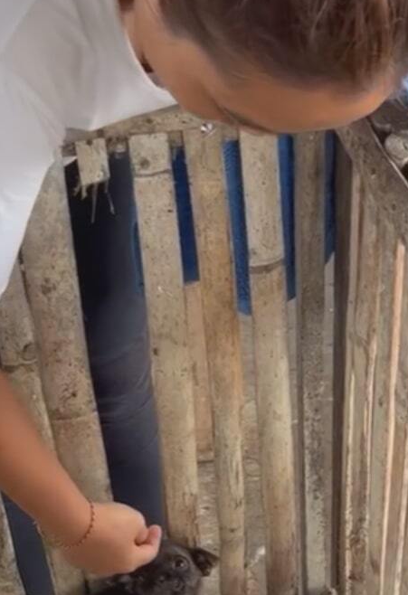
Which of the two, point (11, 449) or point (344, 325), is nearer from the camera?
point (11, 449)

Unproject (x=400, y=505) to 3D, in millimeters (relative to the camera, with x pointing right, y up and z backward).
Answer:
(180, -192, -1069)

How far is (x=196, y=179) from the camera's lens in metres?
1.06

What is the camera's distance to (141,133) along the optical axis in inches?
40.0

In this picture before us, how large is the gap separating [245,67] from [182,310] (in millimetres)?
541

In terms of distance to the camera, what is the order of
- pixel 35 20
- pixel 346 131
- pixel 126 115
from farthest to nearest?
1. pixel 346 131
2. pixel 126 115
3. pixel 35 20

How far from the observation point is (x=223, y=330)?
1.15 metres

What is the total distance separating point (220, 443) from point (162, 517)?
141 millimetres

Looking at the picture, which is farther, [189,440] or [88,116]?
[189,440]

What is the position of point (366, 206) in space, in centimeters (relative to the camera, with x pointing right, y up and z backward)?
(14, 8, -101)

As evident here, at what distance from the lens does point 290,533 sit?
1330 mm

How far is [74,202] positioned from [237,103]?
449 millimetres

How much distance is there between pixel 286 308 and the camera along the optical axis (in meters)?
1.16

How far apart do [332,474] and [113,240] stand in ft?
1.38

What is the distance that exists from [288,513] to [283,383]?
18 centimetres

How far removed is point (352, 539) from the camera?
1280 mm

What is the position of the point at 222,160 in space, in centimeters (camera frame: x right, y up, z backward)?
(2, 12, -105)

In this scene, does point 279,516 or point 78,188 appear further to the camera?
point 279,516

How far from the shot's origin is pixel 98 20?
2.35 ft

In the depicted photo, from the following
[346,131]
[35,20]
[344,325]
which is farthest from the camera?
[344,325]

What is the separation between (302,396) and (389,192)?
402 millimetres

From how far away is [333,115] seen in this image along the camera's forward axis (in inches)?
25.4

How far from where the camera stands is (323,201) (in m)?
1.11
